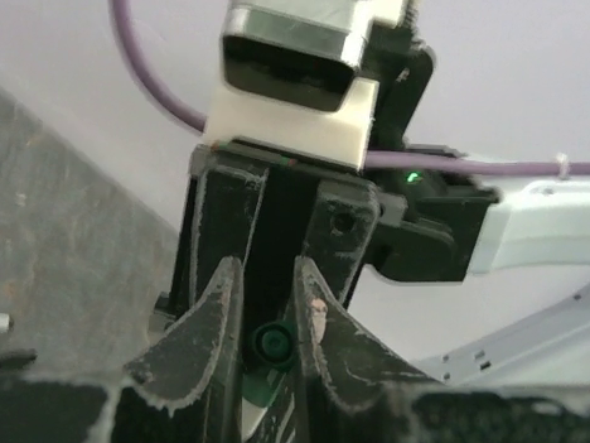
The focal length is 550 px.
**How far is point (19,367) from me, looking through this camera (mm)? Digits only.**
385

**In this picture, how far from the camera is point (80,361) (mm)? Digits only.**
435

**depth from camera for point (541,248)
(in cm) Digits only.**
31.9

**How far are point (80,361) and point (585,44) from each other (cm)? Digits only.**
60.7

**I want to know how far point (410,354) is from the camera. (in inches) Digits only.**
30.2

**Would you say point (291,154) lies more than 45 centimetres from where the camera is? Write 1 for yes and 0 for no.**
0

